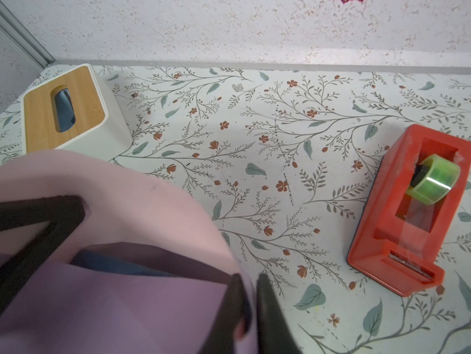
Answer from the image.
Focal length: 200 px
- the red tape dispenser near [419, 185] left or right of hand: Right.
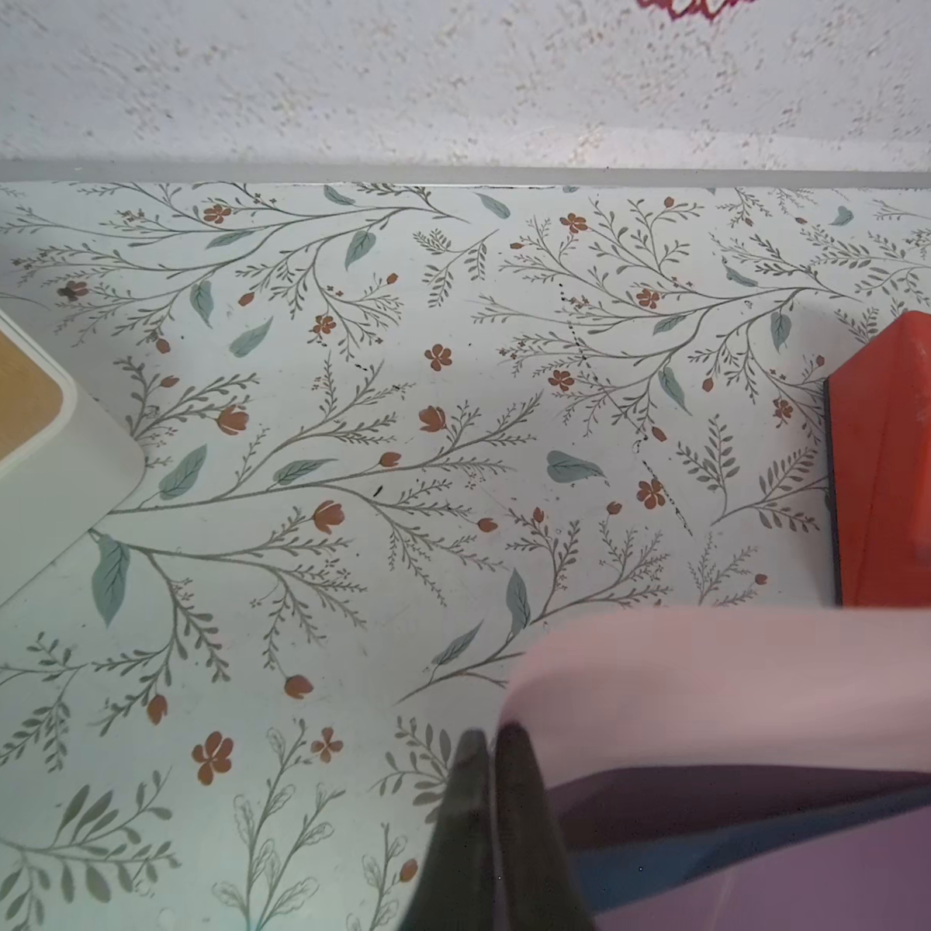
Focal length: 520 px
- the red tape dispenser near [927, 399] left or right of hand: Right.
